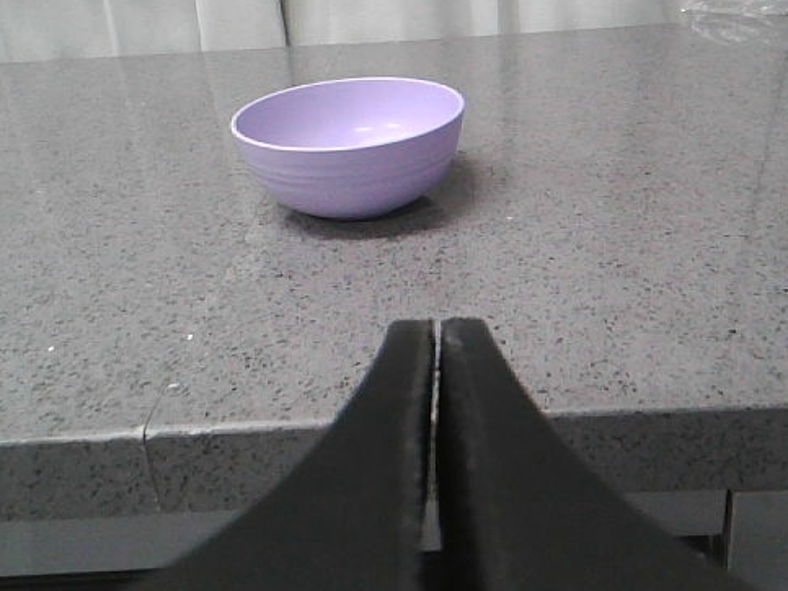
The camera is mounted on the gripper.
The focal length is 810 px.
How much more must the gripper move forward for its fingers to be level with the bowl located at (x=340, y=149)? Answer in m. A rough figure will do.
0.28
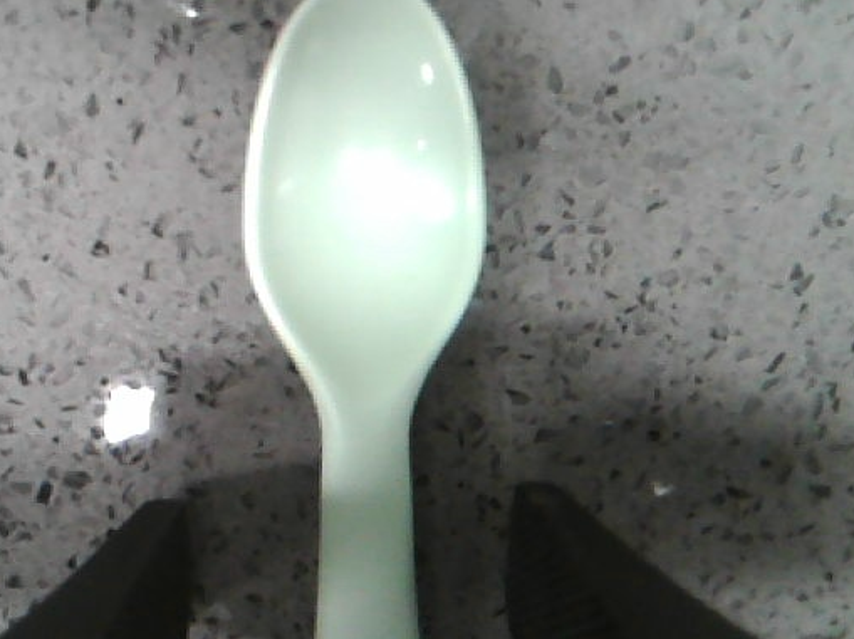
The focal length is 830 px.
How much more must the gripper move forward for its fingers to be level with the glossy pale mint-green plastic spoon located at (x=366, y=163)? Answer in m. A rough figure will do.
0.02
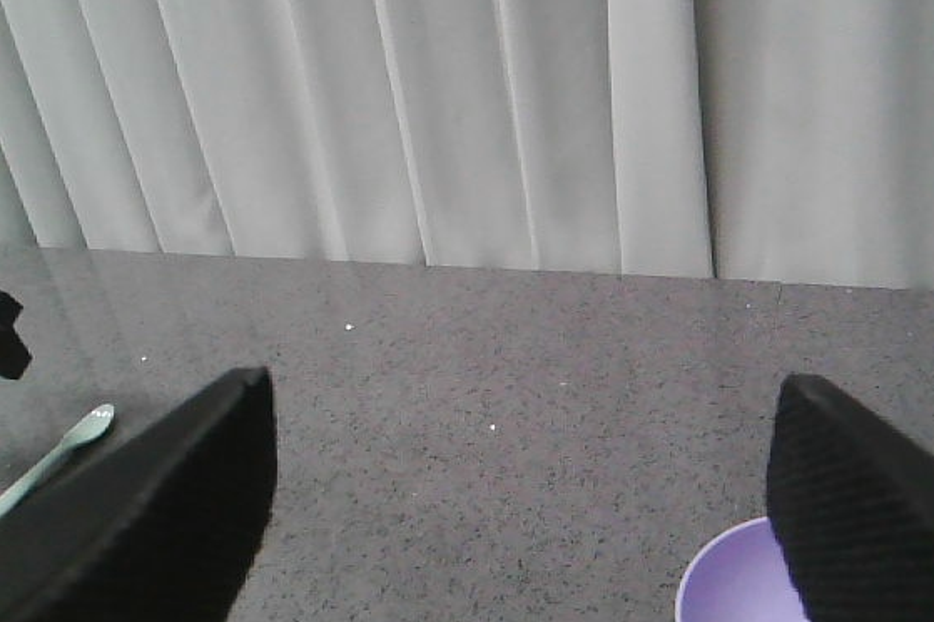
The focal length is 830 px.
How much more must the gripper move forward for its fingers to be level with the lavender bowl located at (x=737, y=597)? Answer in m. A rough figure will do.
0.23
